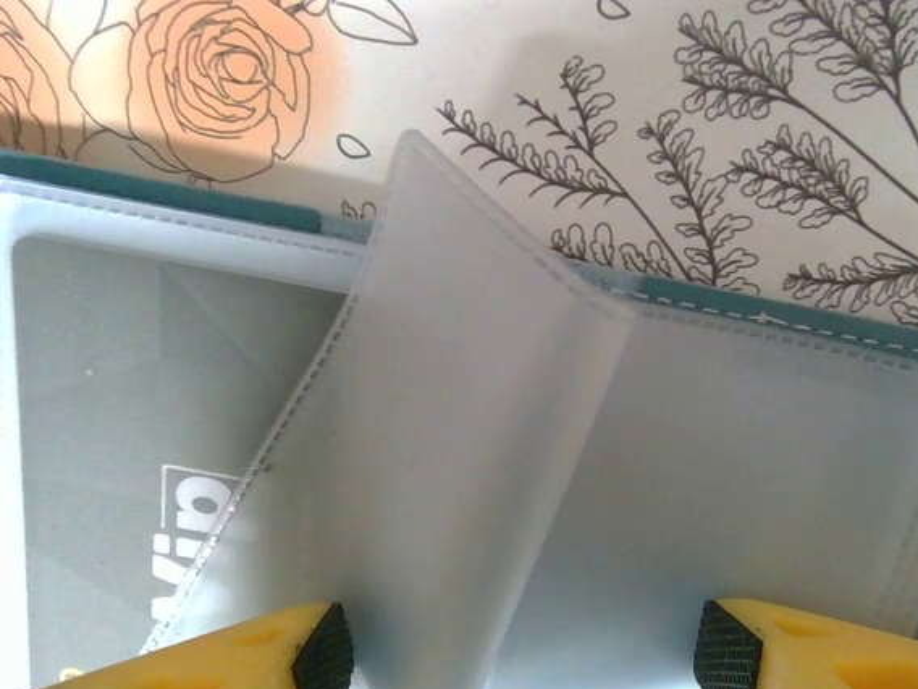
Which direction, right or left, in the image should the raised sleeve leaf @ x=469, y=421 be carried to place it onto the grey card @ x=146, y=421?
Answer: left
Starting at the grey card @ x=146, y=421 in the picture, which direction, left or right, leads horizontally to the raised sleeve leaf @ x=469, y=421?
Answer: right
